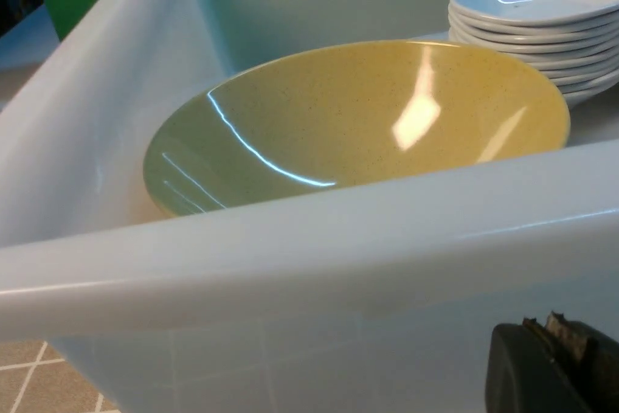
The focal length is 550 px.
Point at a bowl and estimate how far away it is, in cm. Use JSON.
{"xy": [364, 113], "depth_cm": 37.8}
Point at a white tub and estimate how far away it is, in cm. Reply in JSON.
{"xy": [288, 317], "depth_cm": 13.5}
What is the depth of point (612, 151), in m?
0.14
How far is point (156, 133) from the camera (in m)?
0.31
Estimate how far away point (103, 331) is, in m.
0.14
